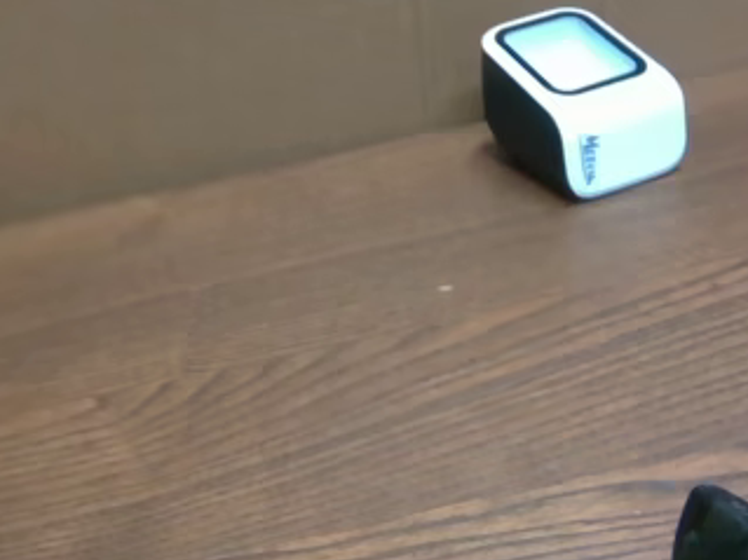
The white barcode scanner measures 11.6 centimetres across.
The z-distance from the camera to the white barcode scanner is 46.5 centimetres.
